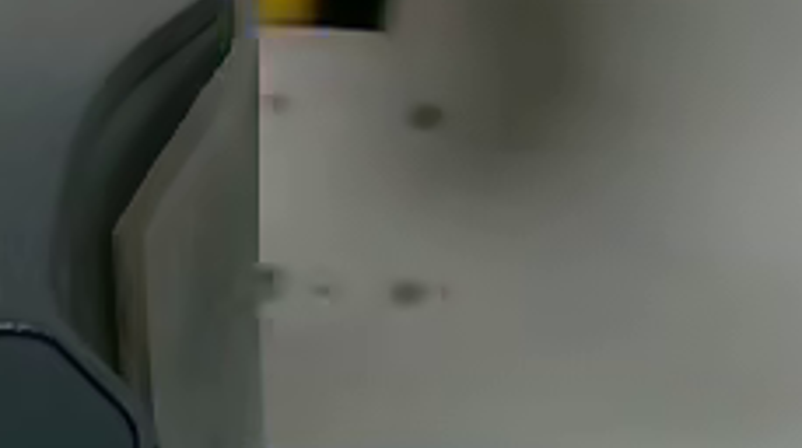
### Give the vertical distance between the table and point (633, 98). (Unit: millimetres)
0 mm

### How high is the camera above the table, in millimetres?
293 mm

